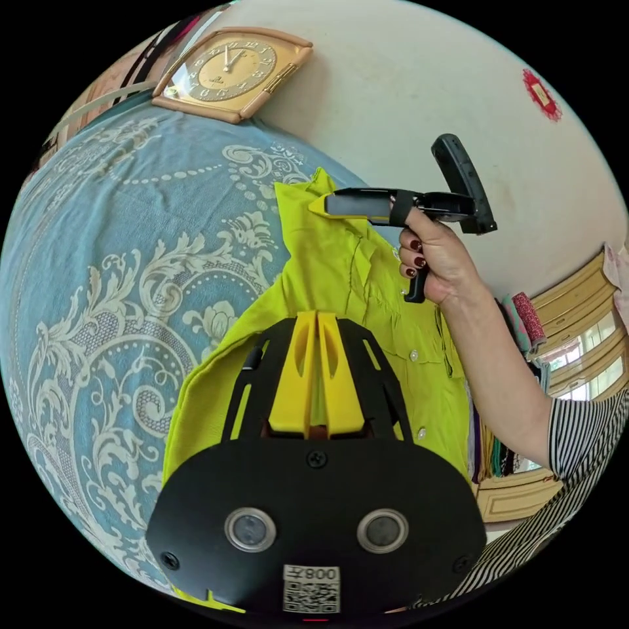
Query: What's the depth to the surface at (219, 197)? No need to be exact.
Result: 200 millimetres
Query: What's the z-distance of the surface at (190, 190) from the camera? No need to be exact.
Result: 176 millimetres
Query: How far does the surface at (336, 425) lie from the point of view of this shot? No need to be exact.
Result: 61 millimetres
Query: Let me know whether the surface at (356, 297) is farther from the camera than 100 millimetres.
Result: Yes
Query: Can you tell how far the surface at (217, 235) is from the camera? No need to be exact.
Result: 183 millimetres
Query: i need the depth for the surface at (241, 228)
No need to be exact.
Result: 205 millimetres
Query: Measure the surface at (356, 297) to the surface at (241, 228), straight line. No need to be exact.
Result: 182 millimetres
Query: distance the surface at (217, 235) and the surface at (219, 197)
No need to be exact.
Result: 76 millimetres
